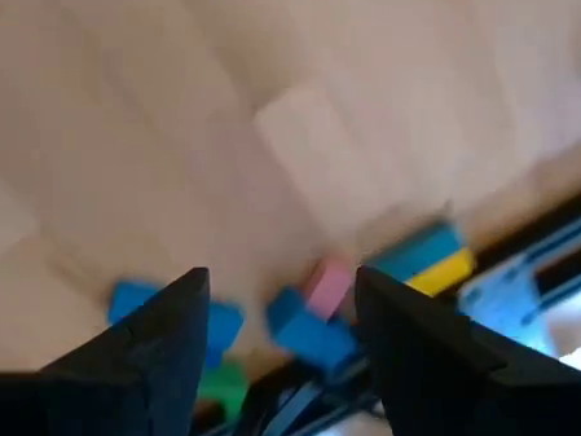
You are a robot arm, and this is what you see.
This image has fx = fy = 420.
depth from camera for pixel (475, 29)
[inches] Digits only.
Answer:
9.9
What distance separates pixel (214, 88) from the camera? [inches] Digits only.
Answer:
9.1
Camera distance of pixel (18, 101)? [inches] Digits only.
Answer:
8.2
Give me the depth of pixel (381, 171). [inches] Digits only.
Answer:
11.2
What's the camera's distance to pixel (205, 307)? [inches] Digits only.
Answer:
3.6
